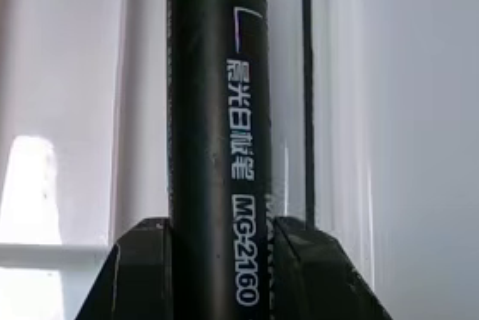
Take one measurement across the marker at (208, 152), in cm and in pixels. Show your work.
Actual size ≈ 1.7 cm
Endpoints: (168, 154), (269, 150)
Size in pixels = √((269 - 168)² + (154 - 150)²) = 101 px
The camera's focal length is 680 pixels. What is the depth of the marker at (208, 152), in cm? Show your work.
Distance from the camera = focal length × actual size / size in pixels = 680 × 1.7 / 101 = 11.4 cm
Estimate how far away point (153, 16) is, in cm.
17.7
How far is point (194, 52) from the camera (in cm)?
11.4
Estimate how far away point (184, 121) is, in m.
0.114
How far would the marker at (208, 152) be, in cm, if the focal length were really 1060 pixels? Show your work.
Distance from the camera = focal length × actual size / size in pixels = 1060 × 1.7 / 101 = 17.8 cm
